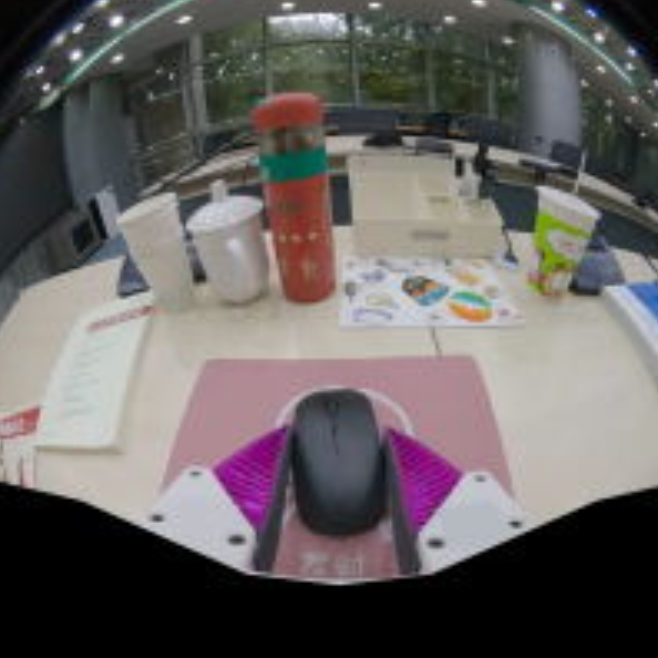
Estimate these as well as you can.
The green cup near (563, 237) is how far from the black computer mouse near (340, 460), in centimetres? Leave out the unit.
31.7
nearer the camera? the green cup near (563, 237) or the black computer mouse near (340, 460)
black computer mouse
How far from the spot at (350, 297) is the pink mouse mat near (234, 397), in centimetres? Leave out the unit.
16.8
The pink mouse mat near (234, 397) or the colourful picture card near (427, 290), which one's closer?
pink mouse mat
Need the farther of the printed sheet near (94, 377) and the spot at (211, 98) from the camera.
spot at (211, 98)
